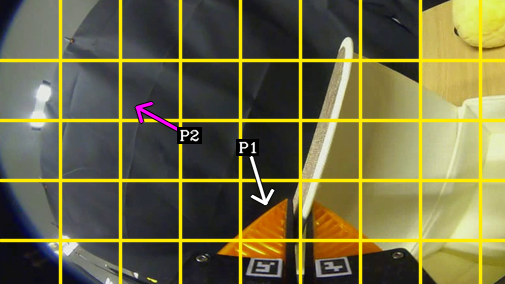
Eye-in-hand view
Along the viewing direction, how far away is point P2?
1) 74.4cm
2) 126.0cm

1

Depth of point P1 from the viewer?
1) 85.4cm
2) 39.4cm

1

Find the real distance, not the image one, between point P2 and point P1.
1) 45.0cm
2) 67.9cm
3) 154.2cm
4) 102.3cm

2

